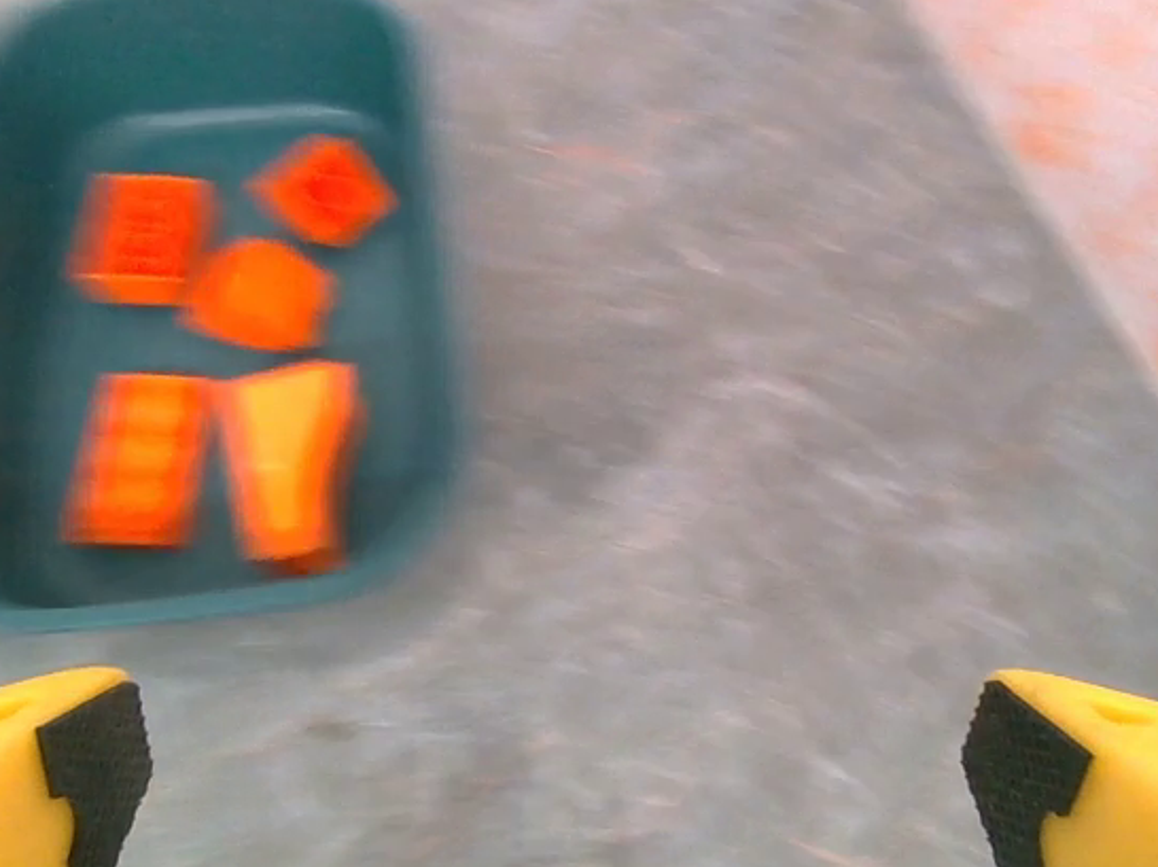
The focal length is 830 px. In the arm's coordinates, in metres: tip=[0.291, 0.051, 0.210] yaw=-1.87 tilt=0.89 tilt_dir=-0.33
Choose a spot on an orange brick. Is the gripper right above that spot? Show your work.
Orange brick: at (147, 223)
Spot straight below the gripper: (532, 758)
Gap right in the image ≈ -0.151 m
Gap up in the image ≈ 0.189 m
Image right, in the arm's axes = (cos(yaw), sin(yaw)) = (cos(-1.87), sin(-1.87)) = (-0.295, -0.956)
Image up, in the arm's axes = (-sin(yaw), cos(yaw)) = (0.956, -0.295)
Move = gap right × image right + gap up × image up = -0.151 × (-0.295, -0.956) + 0.189 × (0.956, -0.295) = (0.225, 0.089) m
Target = tip + move = (0.291, 0.051) + (0.225, 0.089) = (0.516, 0.140) m
Length of the move = √(0.225² + 0.089²) = 0.242 m
Lined up (within 0.02 m)? 0.242 ≥ 0.02, so no
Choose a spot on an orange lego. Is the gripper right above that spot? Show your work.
Orange lego: at (132, 494)
Spot straight below the gripper: (532, 758)
Gap right in the image ≈ -0.139 m
Gap up in the image ≈ 0.082 m
Image right, in the arm's axes = (cos(yaw), sin(yaw)) = (cos(-1.87), sin(-1.87)) = (-0.295, -0.956)
Image up, in the arm's axes = (-sin(yaw), cos(yaw)) = (0.956, -0.295)
Move = gap right × image right + gap up × image up = -0.139 × (-0.295, -0.956) + 0.082 × (0.956, -0.295) = (0.119, 0.109) m
Target = tip + move = (0.291, 0.051) + (0.119, 0.109) = (0.410, 0.160) m
Length of the move = √(0.119² + 0.109²) = 0.161 m
Lined up (within 0.02 m)? 0.161 ≥ 0.02, so no
